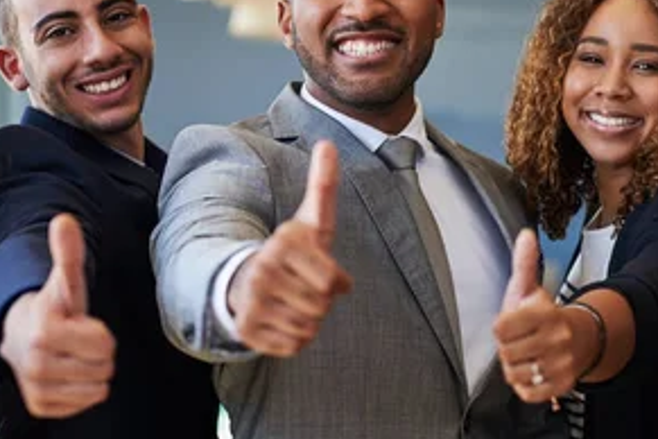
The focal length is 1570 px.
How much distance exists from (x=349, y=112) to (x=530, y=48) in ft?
1.46

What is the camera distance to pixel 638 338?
72.1 inches

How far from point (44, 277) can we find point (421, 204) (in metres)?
0.59

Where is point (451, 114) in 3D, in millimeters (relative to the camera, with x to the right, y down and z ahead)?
(348, -300, 4478)

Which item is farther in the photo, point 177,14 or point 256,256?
point 177,14

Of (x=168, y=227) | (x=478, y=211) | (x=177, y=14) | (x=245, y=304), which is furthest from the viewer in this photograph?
(x=177, y=14)

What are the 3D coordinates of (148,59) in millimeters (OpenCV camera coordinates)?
(-274, -242, 2392)

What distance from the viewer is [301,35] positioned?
221 cm

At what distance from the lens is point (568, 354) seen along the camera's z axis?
168 cm

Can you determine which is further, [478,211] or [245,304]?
[478,211]

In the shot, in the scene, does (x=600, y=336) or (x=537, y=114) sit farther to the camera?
(x=537, y=114)

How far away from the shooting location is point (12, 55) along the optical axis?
7.88 ft

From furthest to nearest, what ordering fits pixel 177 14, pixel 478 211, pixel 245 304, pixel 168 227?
pixel 177 14, pixel 478 211, pixel 168 227, pixel 245 304

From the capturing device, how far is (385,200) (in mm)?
2065

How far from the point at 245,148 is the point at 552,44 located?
0.65 meters

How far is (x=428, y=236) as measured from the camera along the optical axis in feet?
6.80

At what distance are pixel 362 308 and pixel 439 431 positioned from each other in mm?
184

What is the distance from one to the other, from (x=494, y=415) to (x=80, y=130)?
0.74 m

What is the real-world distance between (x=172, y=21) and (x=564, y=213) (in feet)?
7.38

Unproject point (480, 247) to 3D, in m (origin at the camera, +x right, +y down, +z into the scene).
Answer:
(0.21, 0.04, 2.18)

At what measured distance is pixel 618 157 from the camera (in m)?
2.31

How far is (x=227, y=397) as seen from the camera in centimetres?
202

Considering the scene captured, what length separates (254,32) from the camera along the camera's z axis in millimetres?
4499
